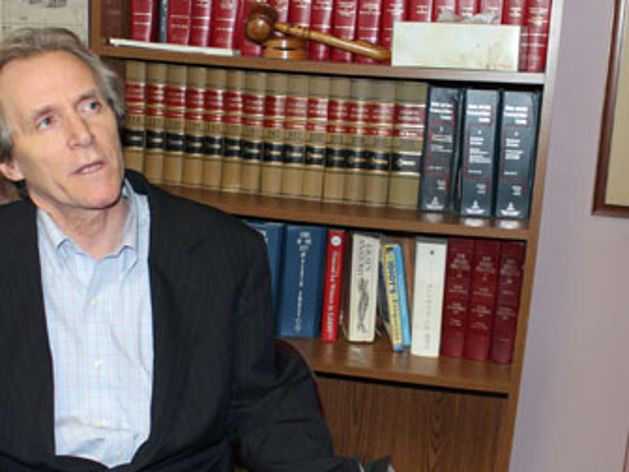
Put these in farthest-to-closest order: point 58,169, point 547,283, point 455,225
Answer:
1. point 547,283
2. point 455,225
3. point 58,169

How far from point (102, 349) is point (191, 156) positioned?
30.6 inches

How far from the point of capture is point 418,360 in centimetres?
196

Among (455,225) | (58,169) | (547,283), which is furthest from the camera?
(547,283)

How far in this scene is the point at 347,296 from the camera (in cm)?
207

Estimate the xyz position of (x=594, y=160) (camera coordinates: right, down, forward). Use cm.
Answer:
(72, -20, 214)

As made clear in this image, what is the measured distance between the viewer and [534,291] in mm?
2234

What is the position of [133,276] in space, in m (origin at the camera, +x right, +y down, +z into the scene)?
(-0.31, 0.07, 1.41)

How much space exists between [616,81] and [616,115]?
84mm

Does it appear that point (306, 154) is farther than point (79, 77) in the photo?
Yes

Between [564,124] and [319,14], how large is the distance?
2.35 ft

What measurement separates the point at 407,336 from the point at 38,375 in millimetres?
962

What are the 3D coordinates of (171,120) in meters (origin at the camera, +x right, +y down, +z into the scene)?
(-0.35, -0.28, 2.02)

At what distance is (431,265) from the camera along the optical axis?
195 cm

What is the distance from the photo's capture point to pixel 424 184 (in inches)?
75.7

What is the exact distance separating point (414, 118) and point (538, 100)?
28 cm

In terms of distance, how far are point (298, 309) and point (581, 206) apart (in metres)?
0.80

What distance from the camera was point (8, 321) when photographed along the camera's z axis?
1341 mm

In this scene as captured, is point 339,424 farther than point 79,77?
Yes

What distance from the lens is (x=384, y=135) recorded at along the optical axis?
193cm

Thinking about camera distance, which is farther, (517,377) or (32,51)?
(517,377)

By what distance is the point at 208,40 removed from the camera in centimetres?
196

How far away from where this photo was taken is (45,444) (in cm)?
130
